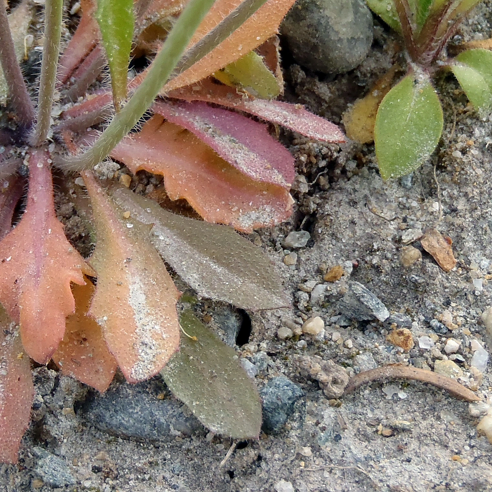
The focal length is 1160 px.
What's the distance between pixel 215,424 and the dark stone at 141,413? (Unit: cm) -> 0.8 centimetres
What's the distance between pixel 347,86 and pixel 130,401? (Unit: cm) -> 4.5 centimetres
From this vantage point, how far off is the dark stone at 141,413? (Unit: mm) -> 112 millimetres
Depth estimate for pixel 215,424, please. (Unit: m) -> 0.107 metres
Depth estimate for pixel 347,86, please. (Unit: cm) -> 13.4 centimetres
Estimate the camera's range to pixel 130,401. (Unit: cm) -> 11.3 centimetres
